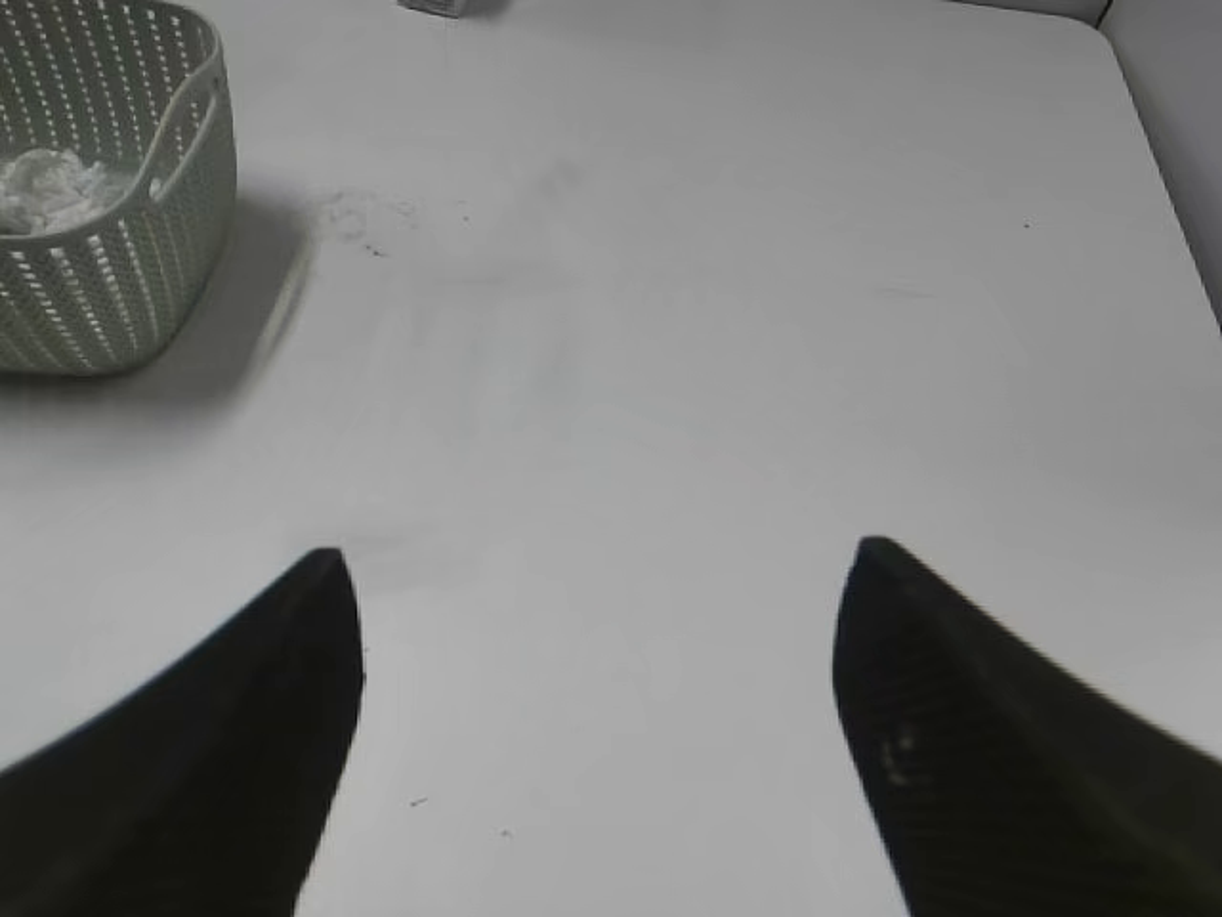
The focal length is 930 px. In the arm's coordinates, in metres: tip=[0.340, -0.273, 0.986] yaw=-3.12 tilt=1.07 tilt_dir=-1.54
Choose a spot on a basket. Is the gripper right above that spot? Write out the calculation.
Basket: pixel (117, 81)
Where the gripper would land: (612, 912)
Offset right in the picture ≈ -0.211 m
Offset up in the picture ≈ 0.325 m
Picture right, in the arm's axes = (cos(yaw), sin(yaw)) = (cos(-3.12), sin(-3.12)) = (-1.000, -0.022)
Picture up, in the arm's axes = (-sin(yaw), cos(yaw)) = (0.022, -1.000)
Move = offset right × picture right + offset up × picture up = -0.211 × (-1.000, -0.022) + 0.325 × (0.022, -1.000) = (0.218, -0.320) m
New position = tip + move = (0.340, -0.273) + (0.218, -0.320) = (0.558, -0.593) m
Distance to move = √(0.218² + (-0.320)²) = 0.387 m
Lined up (within 0.02 m)? 0.387 ≥ 0.02, so no
